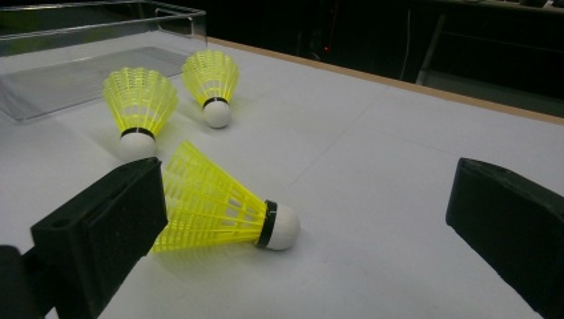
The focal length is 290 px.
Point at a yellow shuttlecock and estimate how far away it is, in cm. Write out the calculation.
Pixel: (140, 92)
Opposite edges: (114, 118), (177, 100)
Apparent size = sqrt((177 - 114)**2 + (118 - 100)**2) = 66 px
Real size ~ 5.6 cm
Distance = focal length * real size / apparent size = 290 * 5.6 / 66 = 24.6 cm
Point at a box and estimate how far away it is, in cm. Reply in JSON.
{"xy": [69, 43], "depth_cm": 27.7}
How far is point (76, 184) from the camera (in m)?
0.211
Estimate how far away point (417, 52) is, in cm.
146.7
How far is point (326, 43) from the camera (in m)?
1.920
